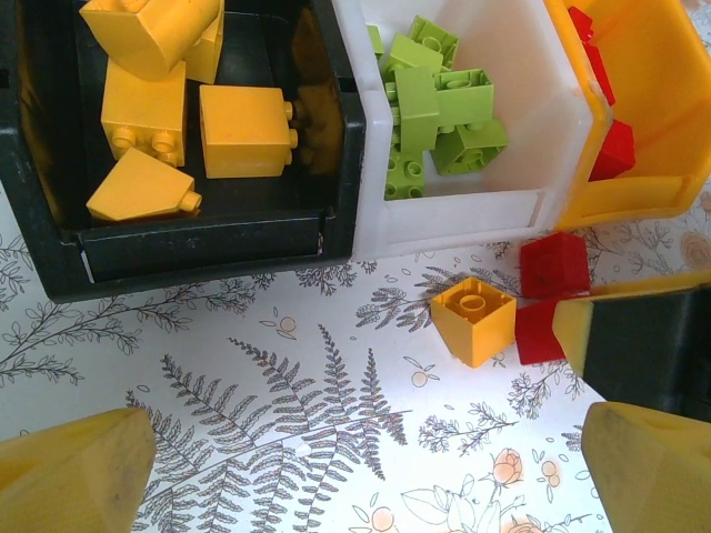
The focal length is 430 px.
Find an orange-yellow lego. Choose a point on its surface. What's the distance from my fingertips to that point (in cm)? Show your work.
Where the fingertips would meet: at (367, 425), depth ≈ 9.4 cm
Orange-yellow lego: at (474, 320), depth ≈ 22.4 cm
Ahead = object depth - fingertip depth = 22.4 - 9.4 = 13.0 cm
Right of the fingertips ≈ 5.8 cm
Down from the fingertips ≈ -0.7 cm
Straight-line distance = √(ahead² + right² + down²) = √(13.0² + 5.8² + (-0.7)²) = 14.3 cm
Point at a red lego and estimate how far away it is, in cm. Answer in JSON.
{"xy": [556, 264], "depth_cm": 24.8}
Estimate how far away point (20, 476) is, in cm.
6.6
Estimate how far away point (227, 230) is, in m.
0.17
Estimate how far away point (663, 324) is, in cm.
15.6
